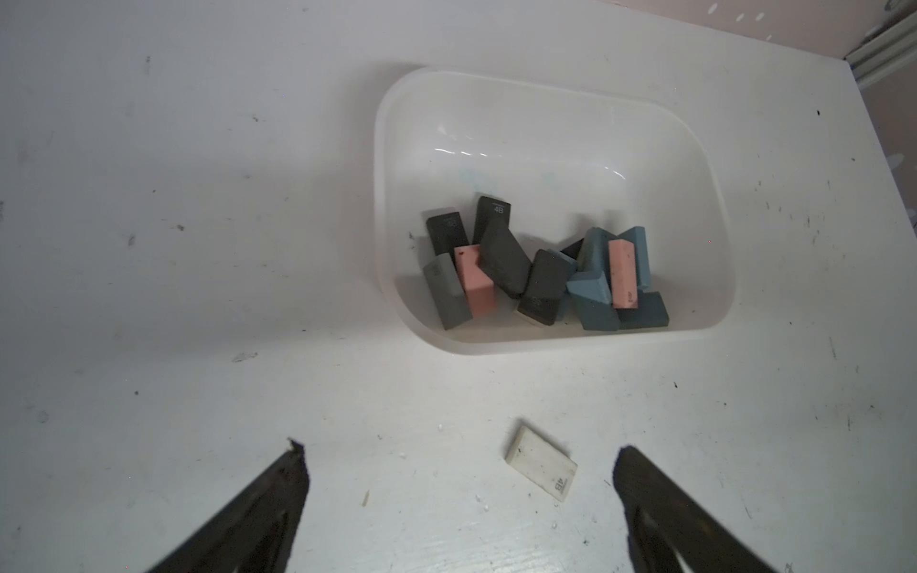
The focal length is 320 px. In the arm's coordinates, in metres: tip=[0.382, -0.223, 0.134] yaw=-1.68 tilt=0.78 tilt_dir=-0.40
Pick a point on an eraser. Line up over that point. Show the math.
Eraser: at (541, 468)
Going straight down, the gripper lands at: (405, 416)
Gap right in the picture ≈ 0.089 m
Gap up in the picture ≈ -0.031 m
Picture right, in the arm's axes = (cos(yaw), sin(yaw)) = (cos(-1.68), sin(-1.68)) = (-0.109, -0.994)
Picture up, in the arm's axes = (-sin(yaw), cos(yaw)) = (0.994, -0.109)
Move = gap right × picture right + gap up × picture up = 0.089 × (-0.109, -0.994) + (-0.031) × (0.994, -0.109) = (-0.041, -0.085) m
New position = tip + move = (0.382, -0.223) + (-0.041, -0.085) = (0.341, -0.308) m
Distance to move = √((-0.041)² + (-0.085)²) = 0.094 m
Lined up to begin with (within 0.02 m)? 0.094 ≥ 0.02, so no
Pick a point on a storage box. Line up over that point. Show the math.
Storage box: at (497, 123)
Going straight down, the gripper lands at: (405, 416)
Gap right in the picture ≈ 0.054 m
Gap up in the picture ≈ 0.191 m
Picture right, in the arm's axes = (cos(yaw), sin(yaw)) = (cos(-1.68), sin(-1.68)) = (-0.109, -0.994)
Picture up, in the arm's axes = (-sin(yaw), cos(yaw)) = (0.994, -0.109)
Move = gap right × picture right + gap up × picture up = 0.054 × (-0.109, -0.994) + 0.191 × (0.994, -0.109) = (0.184, -0.074) m
New position = tip + move = (0.382, -0.223) + (0.184, -0.074) = (0.566, -0.297) m
Distance to move = √(0.184² + (-0.074)²) = 0.198 m
Lined up to begin with (within 0.02 m)? 0.198 ≥ 0.02, so no
